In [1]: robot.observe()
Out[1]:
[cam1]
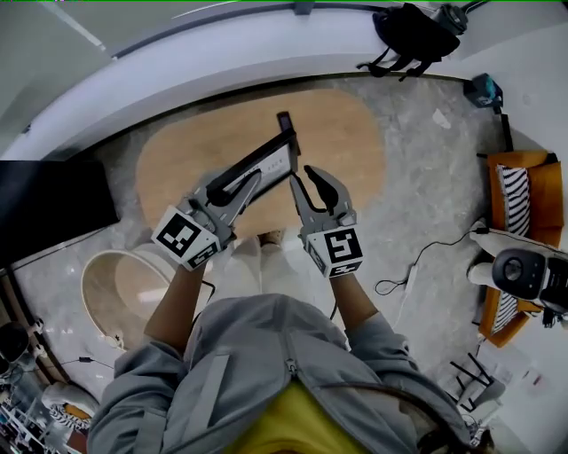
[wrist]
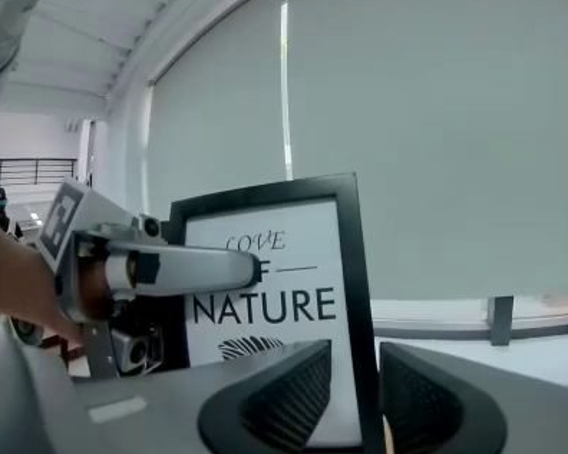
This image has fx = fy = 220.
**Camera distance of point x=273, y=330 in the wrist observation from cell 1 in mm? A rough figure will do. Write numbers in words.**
One hundred forty-four millimetres.

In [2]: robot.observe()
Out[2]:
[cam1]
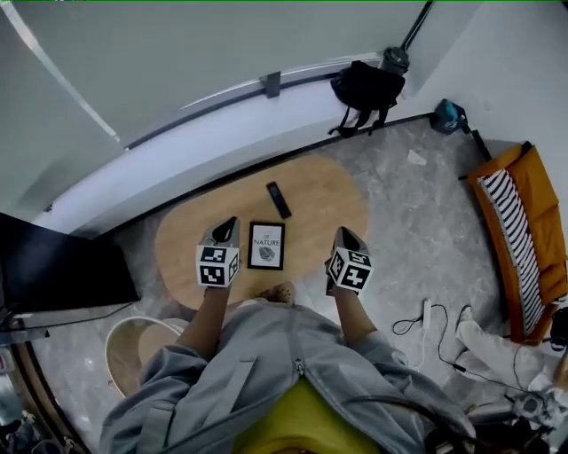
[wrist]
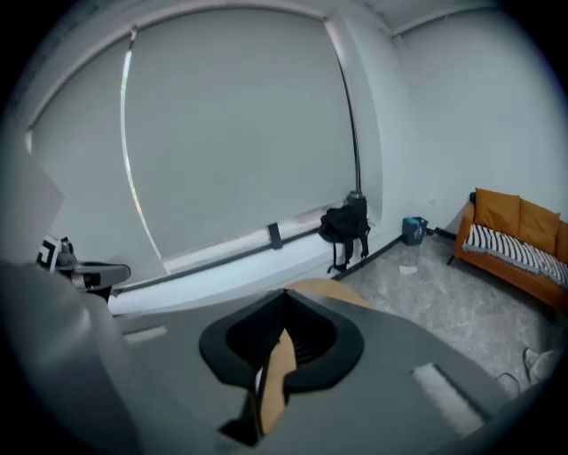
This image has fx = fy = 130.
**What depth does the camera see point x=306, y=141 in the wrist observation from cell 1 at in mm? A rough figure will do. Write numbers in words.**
Nine hundred forty-five millimetres.

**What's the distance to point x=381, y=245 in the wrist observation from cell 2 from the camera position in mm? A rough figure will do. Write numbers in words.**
One thousand two hundred forty-five millimetres.

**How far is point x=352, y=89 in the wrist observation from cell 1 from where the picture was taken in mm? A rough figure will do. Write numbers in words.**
Seven hundred ninety-two millimetres.

